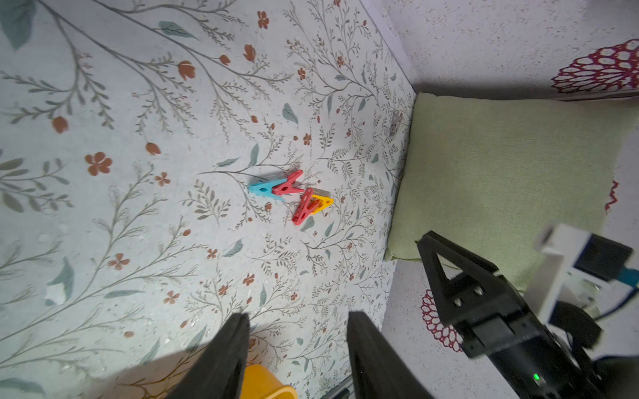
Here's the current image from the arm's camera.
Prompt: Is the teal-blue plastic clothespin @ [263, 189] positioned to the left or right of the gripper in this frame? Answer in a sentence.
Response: It's left for the teal-blue plastic clothespin @ [263, 189].

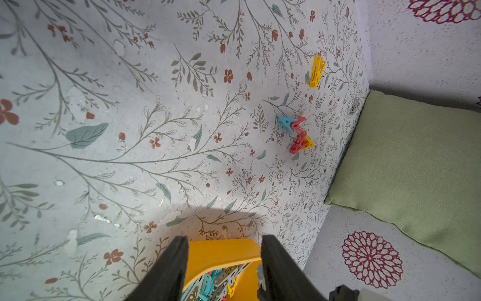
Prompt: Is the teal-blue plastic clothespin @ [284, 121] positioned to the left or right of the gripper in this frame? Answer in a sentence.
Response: It's right for the teal-blue plastic clothespin @ [284, 121].

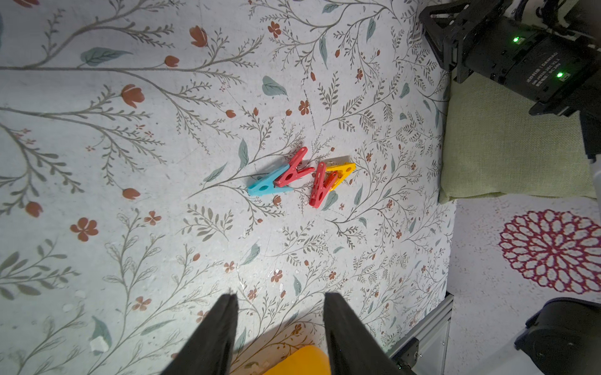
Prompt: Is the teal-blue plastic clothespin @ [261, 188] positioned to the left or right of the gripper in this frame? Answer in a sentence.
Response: It's left for the teal-blue plastic clothespin @ [261, 188].

